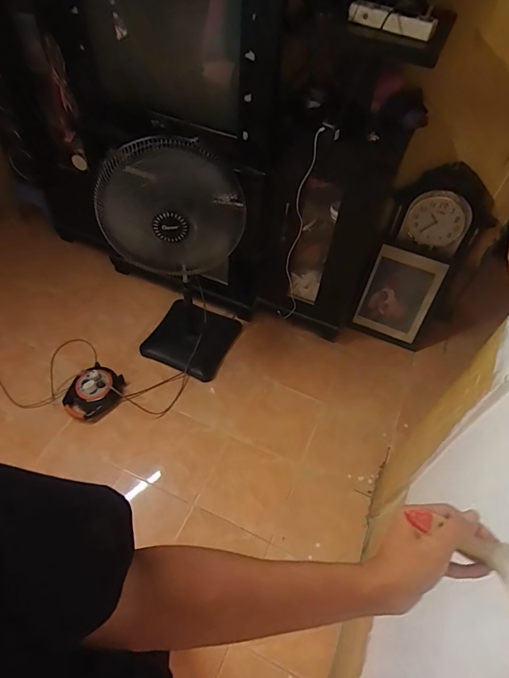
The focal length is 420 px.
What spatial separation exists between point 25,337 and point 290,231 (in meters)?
1.29

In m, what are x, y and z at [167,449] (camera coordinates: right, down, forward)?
(-0.332, 0.421, 1.617)

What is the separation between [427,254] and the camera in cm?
184.0

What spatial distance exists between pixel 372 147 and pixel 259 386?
39.92 inches

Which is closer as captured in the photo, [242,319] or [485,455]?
[485,455]

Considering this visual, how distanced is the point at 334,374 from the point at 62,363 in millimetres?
1176

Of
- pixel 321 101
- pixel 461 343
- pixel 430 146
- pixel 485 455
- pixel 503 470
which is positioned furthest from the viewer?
pixel 461 343

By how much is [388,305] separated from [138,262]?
3.772 ft

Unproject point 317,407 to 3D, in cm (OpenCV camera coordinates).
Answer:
(26.7, 28.8, 178.8)

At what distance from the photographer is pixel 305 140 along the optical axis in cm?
139.0

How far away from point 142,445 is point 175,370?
1.130 ft

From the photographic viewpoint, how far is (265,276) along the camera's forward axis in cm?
182.0

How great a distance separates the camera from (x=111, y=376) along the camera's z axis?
169.4 cm

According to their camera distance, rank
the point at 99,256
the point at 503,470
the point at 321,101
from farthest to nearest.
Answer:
the point at 99,256 → the point at 321,101 → the point at 503,470

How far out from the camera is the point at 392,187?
1.77 metres

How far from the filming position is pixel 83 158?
1705 millimetres

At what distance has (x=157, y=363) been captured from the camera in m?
1.83

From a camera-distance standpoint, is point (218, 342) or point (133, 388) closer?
point (133, 388)

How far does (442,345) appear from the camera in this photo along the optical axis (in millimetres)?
1958

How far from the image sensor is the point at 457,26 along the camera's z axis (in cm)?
132.7

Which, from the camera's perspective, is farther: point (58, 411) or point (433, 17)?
point (58, 411)

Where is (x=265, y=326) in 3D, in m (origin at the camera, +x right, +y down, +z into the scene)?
(0.051, -0.057, 1.965)

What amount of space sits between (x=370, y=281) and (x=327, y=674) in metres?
1.46
